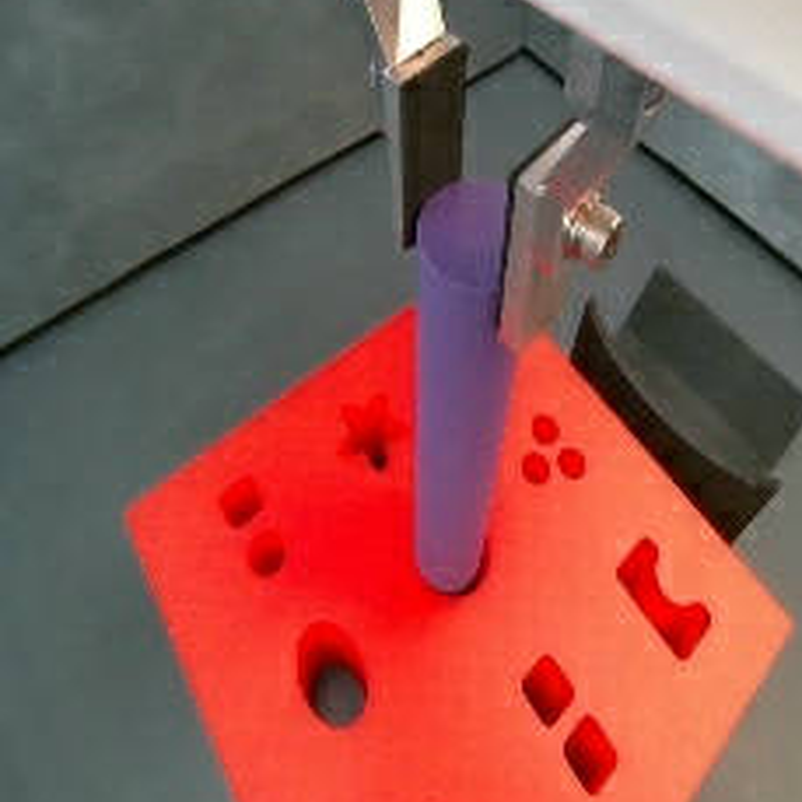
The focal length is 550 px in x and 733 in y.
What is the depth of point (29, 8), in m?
0.34
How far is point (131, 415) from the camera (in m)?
0.34
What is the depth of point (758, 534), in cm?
33.3
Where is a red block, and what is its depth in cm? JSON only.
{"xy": [607, 646], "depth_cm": 24.7}
